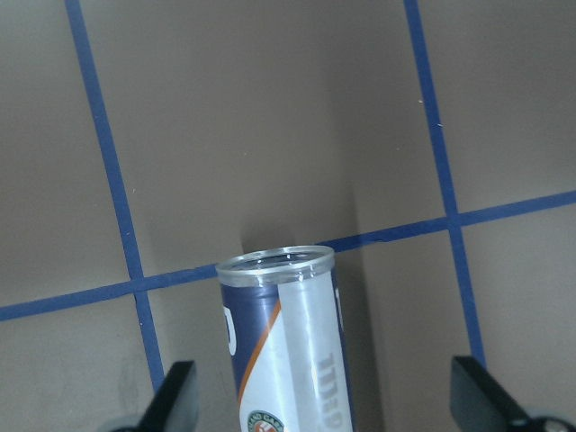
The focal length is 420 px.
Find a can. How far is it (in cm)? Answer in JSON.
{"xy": [283, 314], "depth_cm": 23.7}
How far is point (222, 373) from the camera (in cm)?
30.7
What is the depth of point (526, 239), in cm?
31.7
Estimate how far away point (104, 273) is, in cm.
30.1
